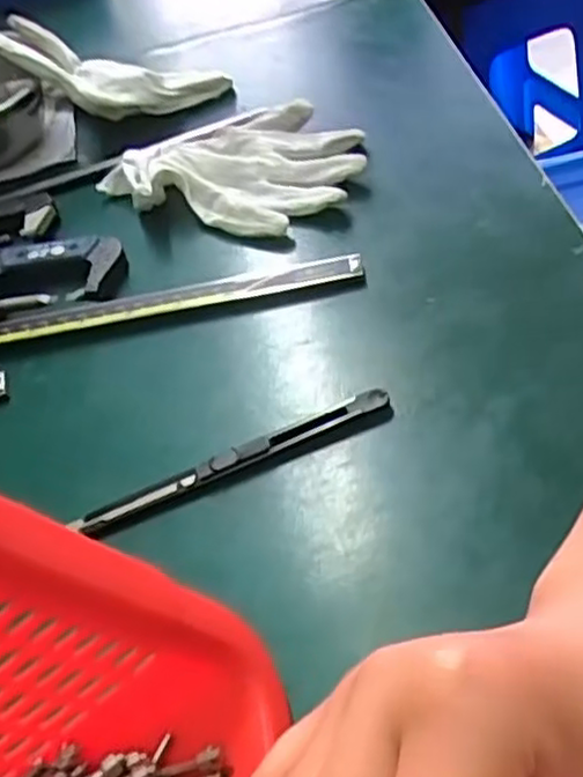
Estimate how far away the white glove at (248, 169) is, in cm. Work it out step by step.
Edge pixels: (133, 207), (364, 135)
True size ≈ 14.4 cm
Apparent size = √((364 − 133)² + (207 − 135)²) = 242 px
Focal length ≈ 790 px
Distance = focal length × true size / apparent size = 790 × 14.4 / 242 = 47.0 cm
